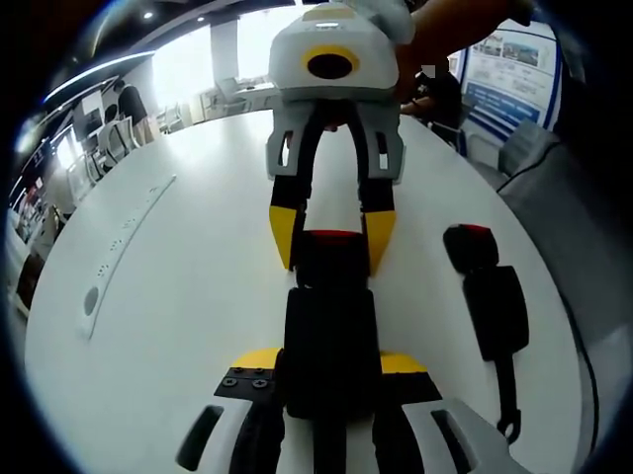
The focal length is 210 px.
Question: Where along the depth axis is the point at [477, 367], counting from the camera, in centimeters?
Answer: approximately 11.3 centimeters

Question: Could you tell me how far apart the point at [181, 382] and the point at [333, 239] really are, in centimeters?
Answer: approximately 16.0 centimeters

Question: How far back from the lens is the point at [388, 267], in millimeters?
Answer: approximately 173 millimeters

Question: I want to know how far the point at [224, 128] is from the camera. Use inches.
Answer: approximately 17.9 inches

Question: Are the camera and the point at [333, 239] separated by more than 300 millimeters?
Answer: no

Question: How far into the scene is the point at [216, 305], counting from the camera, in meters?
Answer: approximately 0.147 meters

